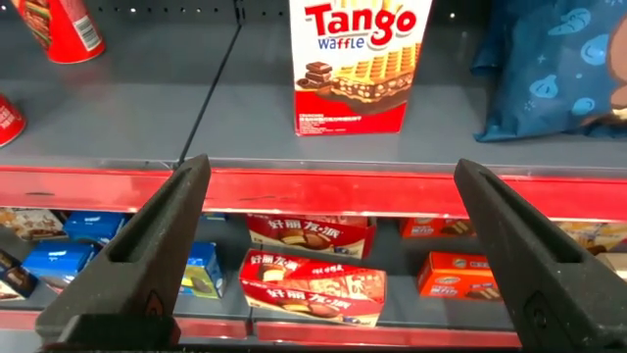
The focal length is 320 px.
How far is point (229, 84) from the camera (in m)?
0.37
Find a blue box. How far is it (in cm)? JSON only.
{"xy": [90, 226], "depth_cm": 57.0}
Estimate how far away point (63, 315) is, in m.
0.06
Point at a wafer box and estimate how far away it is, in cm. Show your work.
Position in the image: (356, 35)
Endpoints: (294, 67), (416, 67)
Size in the image = 416 − 294 = 122 px
True size ≈ 10.1 cm
Depth = focal length × true size ÷ size in the image = 320 × 10.1 ÷ 122 = 26.5 cm
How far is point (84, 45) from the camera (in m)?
0.40
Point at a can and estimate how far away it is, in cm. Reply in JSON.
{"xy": [57, 19], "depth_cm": 36.9}
